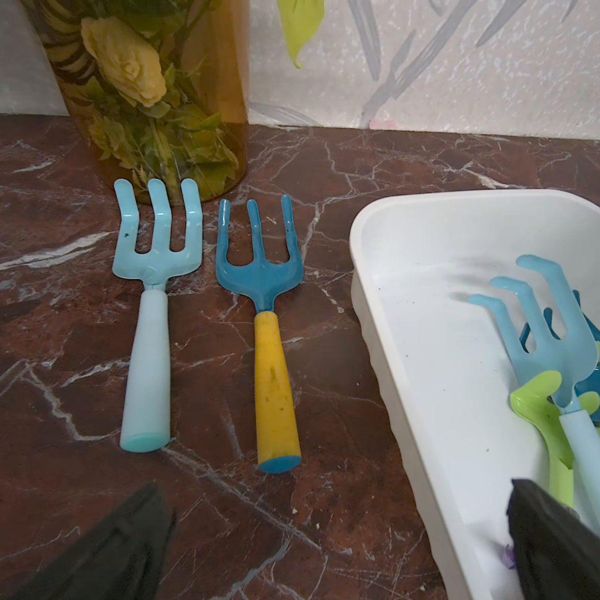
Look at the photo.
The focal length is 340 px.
Q1. Distance between end-effector fingertips and the yellow handle seen at column 278, row 449?
A1. 110mm.

